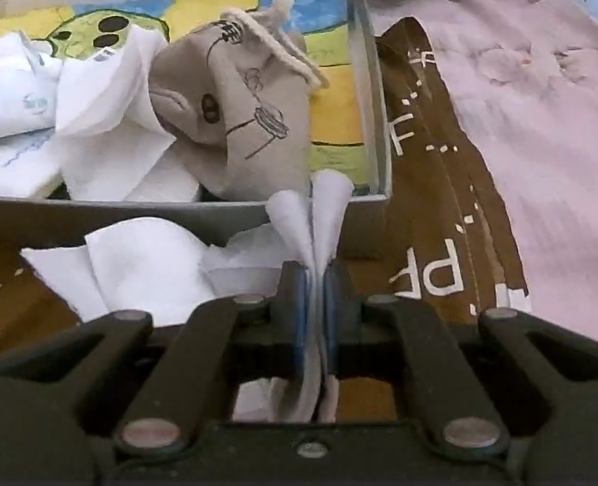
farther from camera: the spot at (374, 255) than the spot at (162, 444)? yes
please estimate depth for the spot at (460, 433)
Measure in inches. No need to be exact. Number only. 2
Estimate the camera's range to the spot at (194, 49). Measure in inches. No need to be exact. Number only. 9
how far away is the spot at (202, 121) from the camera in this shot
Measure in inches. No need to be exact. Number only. 10
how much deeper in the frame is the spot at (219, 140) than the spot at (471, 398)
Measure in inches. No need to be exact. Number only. 7
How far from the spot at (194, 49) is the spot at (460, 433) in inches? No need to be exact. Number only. 9
